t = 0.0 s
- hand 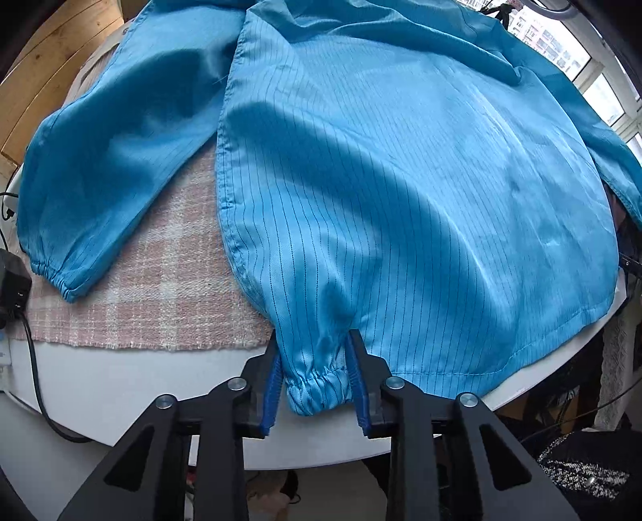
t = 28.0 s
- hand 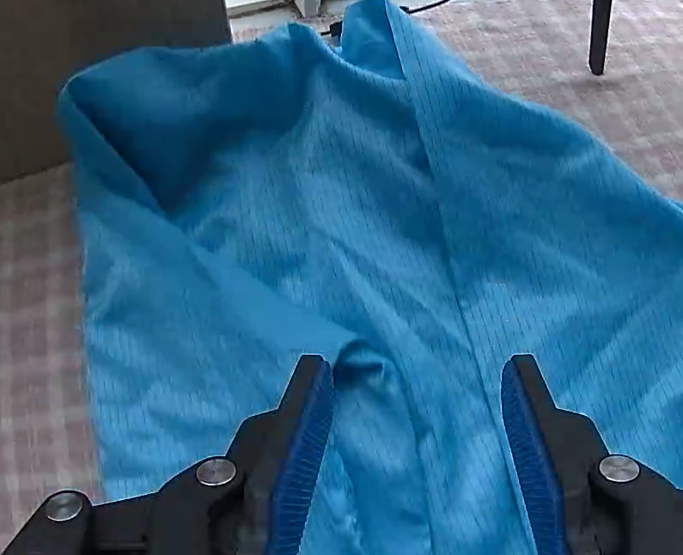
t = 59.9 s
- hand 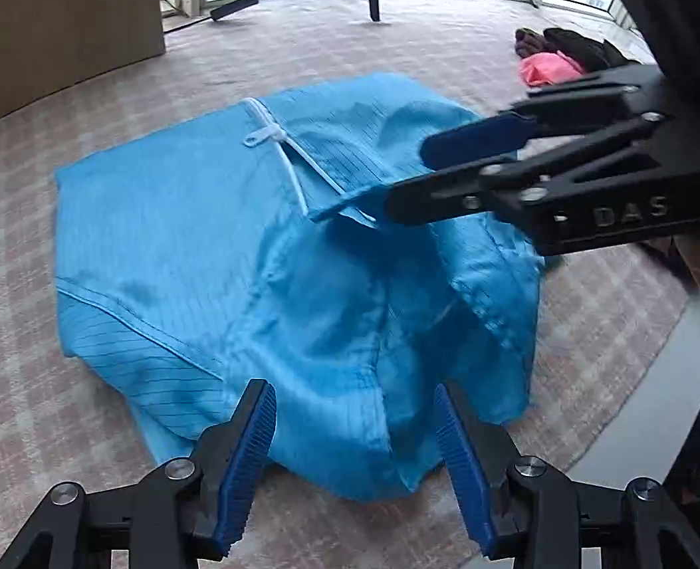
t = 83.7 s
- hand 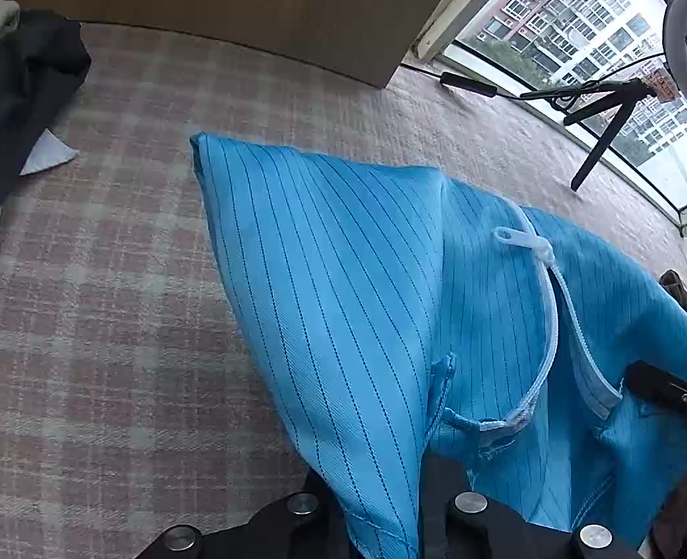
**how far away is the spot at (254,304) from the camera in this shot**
roughly 90 mm

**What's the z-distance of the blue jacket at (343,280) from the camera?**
roughly 97 mm

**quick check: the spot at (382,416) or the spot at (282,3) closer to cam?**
the spot at (382,416)

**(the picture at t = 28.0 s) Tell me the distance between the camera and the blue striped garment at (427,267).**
roughly 322 mm

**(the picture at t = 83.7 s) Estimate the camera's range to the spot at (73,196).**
roughly 183 mm

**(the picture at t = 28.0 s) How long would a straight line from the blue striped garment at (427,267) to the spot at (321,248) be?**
roughly 66 mm

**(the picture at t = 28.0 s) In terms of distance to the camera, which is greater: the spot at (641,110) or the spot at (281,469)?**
the spot at (641,110)

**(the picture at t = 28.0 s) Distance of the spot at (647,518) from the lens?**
roughly 59 mm

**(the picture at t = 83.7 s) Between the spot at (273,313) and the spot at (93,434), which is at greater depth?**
the spot at (93,434)

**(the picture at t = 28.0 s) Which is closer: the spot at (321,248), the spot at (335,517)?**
the spot at (335,517)

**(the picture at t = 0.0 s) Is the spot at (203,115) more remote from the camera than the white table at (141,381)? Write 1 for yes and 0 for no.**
1

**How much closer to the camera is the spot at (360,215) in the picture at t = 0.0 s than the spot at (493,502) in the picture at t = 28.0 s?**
138 mm

